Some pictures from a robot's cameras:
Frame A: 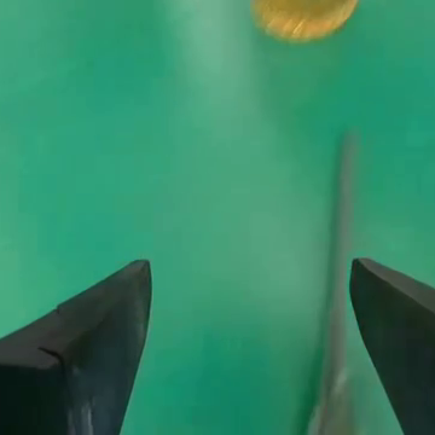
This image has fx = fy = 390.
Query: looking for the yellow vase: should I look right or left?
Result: right
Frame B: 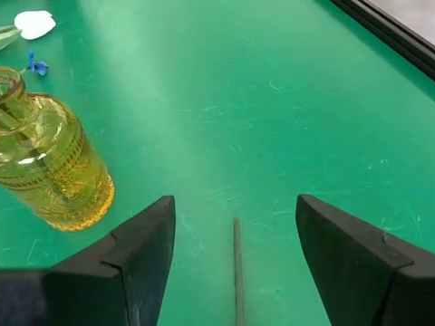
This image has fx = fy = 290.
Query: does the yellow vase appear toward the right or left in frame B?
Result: left
